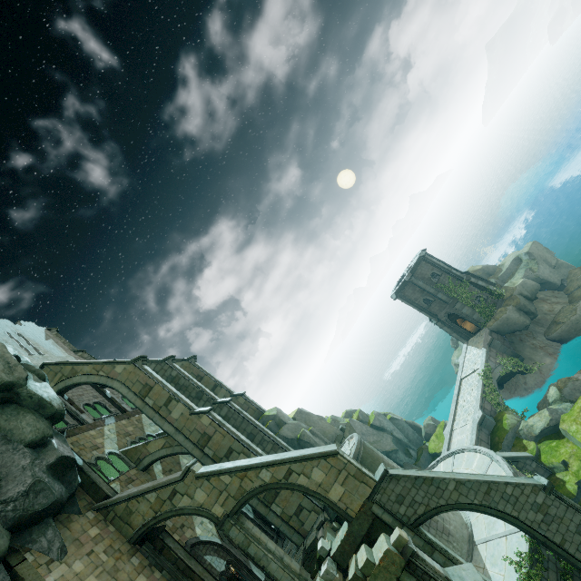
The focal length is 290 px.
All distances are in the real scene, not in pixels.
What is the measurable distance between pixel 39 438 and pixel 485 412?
2981cm

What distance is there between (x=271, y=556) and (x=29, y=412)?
13.5 m

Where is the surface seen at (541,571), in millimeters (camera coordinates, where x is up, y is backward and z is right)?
(-12747, -13180, 11388)

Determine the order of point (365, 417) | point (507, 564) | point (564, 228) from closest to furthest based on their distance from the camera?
point (507, 564)
point (365, 417)
point (564, 228)

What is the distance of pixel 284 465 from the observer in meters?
14.2

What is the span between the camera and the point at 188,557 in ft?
47.1

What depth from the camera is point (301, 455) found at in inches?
560

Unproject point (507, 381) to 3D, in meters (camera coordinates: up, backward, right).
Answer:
(-9.39, -29.91, 22.38)

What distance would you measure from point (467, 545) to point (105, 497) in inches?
805

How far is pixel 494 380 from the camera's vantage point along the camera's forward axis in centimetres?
2612

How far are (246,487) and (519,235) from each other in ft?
291

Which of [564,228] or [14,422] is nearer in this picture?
[14,422]

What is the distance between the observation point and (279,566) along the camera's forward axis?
13.3 metres

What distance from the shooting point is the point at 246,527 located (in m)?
14.0

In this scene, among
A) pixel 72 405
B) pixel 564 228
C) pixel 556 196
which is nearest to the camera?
pixel 72 405

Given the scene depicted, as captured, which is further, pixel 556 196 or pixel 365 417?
pixel 556 196

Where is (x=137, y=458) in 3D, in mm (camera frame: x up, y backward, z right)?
(-11150, -19234, -10128)

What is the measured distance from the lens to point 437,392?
5638 cm

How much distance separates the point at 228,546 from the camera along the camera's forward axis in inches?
701

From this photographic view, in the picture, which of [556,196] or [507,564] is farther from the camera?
[556,196]

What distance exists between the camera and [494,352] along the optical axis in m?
28.6

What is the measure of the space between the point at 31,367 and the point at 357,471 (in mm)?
18309

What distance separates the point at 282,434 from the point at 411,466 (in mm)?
12762
